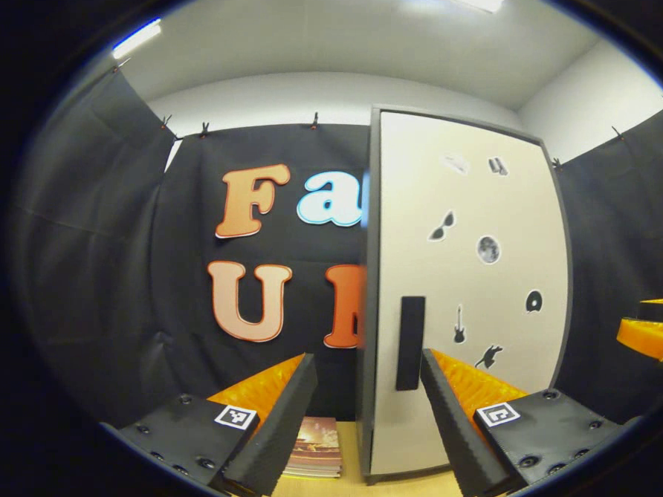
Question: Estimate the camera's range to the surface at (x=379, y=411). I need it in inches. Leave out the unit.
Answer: 10.1

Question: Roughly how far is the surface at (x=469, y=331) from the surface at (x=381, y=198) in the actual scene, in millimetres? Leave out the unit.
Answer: 254

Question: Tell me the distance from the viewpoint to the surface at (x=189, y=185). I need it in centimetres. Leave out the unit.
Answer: 87.9

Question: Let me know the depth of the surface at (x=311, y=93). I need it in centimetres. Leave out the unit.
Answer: 128.1

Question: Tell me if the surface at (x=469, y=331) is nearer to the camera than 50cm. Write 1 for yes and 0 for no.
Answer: 1

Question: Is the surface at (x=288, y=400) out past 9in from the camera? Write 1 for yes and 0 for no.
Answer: 0

